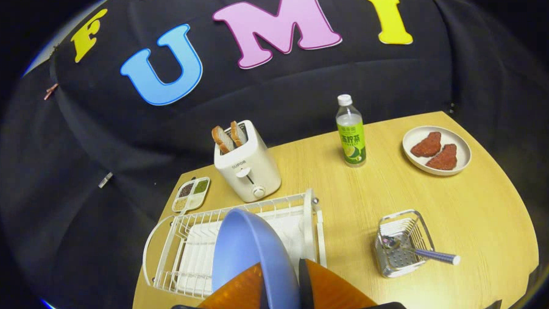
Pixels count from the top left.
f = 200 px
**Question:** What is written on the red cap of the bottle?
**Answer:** The bottle's cap is white, not red.

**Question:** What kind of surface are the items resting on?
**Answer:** They are on a light wooden table.

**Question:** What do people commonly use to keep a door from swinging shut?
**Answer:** A doorstop

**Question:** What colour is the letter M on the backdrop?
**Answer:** Pink

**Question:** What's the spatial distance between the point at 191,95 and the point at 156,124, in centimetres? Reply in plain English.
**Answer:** A straight line from the point at 191,95 to the point at 156,124 would be 21.8 centimeters long.

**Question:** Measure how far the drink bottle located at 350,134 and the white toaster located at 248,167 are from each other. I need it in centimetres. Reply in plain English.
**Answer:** The vector from the drink bottle located at 350,134 to the white toaster located at 248,167 has a length of 25.2 centimeters.

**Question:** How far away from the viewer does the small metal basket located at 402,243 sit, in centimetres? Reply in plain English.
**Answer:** The small metal basket located at 402,243 sits 26.7 centimeters from the camera.

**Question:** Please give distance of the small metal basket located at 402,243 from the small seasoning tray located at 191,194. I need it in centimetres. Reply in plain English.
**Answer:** The small metal basket located at 402,243 and the small seasoning tray located at 191,194 sit about 65.3 centimeters from each other.

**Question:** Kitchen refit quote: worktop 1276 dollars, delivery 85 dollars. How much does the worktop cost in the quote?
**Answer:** 1276 dollars

